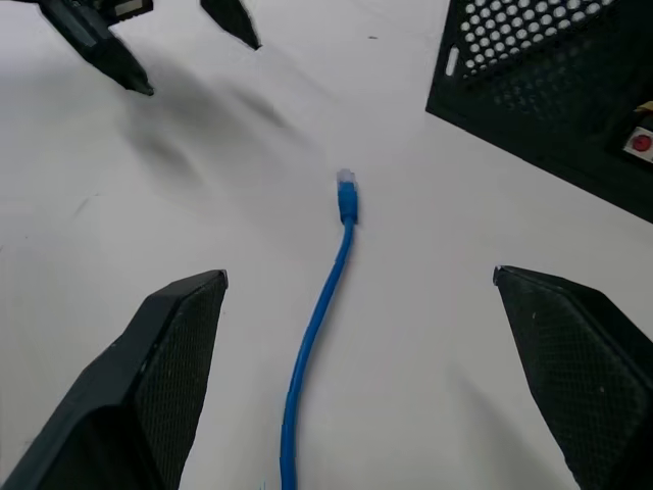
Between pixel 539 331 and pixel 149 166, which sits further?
pixel 149 166

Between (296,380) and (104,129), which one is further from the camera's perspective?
(104,129)

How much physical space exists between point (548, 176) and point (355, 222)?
5.51 inches

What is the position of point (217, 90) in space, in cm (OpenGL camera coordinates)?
(-7.8, 11.6, -30.1)

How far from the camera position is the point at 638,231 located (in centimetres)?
22.6

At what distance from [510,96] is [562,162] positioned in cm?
5.4

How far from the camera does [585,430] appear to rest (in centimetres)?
6.8

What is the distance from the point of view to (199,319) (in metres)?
0.08

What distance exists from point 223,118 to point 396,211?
14.0 centimetres

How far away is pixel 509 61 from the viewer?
248 millimetres

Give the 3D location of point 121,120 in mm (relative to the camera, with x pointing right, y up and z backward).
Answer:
(-135, 84, -271)

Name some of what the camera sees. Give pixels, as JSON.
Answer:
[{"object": "cord", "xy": [327, 293]}]

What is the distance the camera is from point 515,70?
0.25 metres

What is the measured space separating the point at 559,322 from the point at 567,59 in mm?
211

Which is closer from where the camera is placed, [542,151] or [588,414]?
[588,414]

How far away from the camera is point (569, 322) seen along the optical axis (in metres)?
0.07

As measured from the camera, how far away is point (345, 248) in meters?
0.19

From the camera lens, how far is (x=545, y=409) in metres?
0.08
